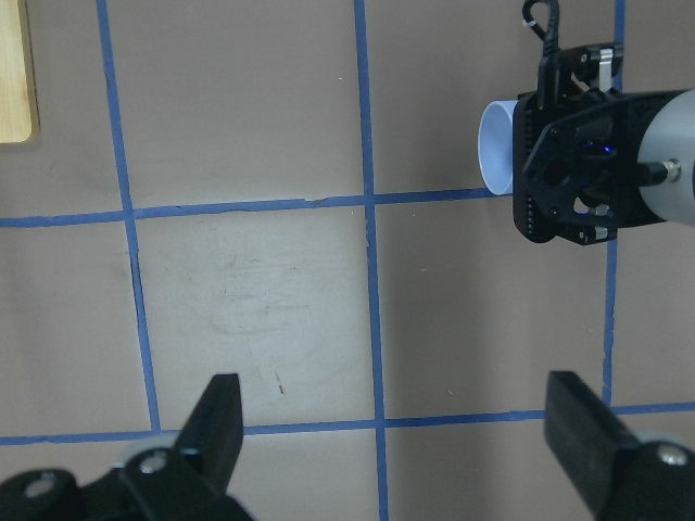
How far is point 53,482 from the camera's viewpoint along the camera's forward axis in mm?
92

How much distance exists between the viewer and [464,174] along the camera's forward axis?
0.49 metres

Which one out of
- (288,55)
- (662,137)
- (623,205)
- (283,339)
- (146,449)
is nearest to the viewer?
(146,449)

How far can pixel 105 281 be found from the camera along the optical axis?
19.81 inches

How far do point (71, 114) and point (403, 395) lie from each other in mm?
429

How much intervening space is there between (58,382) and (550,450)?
0.51m

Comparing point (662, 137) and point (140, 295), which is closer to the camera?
point (662, 137)

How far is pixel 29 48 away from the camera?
0.47 m

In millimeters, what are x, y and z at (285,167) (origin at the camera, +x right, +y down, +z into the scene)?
(-65, -90, 490)

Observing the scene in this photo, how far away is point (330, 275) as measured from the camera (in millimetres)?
503

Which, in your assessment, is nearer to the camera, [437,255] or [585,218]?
[585,218]

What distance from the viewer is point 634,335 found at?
51.1 cm

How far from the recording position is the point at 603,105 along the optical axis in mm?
259

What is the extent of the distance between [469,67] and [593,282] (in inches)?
9.66

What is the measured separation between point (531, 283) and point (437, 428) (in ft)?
0.58

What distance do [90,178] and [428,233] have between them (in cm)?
33.6

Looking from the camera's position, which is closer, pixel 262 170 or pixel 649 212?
pixel 649 212

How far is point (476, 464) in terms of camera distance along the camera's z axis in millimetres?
525

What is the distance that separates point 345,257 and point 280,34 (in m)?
0.22

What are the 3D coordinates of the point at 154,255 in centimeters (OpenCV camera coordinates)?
(-19.7, -0.4, 50.0)

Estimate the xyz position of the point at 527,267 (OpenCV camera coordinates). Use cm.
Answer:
(17.5, 0.8, 50.2)

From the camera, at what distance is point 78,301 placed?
0.51m

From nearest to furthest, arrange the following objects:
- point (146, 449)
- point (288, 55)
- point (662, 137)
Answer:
point (146, 449), point (662, 137), point (288, 55)
